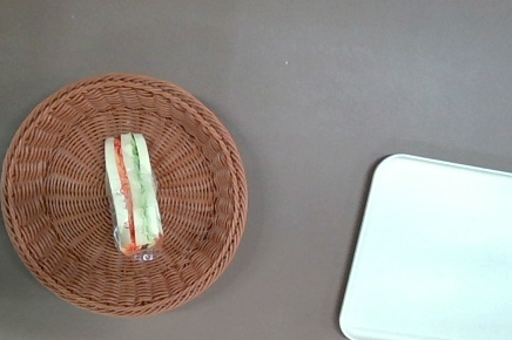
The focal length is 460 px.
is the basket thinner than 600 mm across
yes
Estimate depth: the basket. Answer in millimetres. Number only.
587
